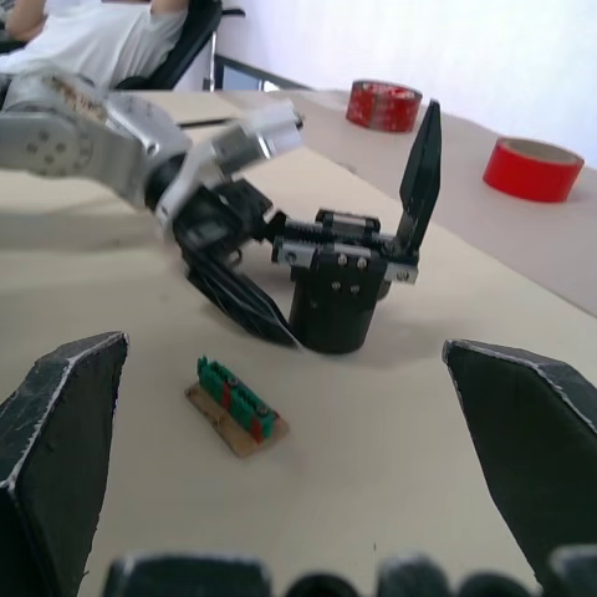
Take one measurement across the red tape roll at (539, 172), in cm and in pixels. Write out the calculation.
Physical size: about 9.2 cm
Opposite edges: (491, 156), (572, 183)
Apparent size = sqrt((572 - 491)^2 + (183 - 156)^2) = 85 px
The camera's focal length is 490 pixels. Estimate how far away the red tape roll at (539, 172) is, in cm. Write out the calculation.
Distance = focal length * physical size / apparent size = 490 * 9.2 / 85 = 53.0 cm
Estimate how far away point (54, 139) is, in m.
0.291
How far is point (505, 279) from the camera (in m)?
0.375
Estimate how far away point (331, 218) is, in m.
0.274
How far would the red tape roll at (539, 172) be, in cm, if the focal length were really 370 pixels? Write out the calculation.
Distance = focal length * physical size / apparent size = 370 * 9.2 / 85 = 40.0 cm
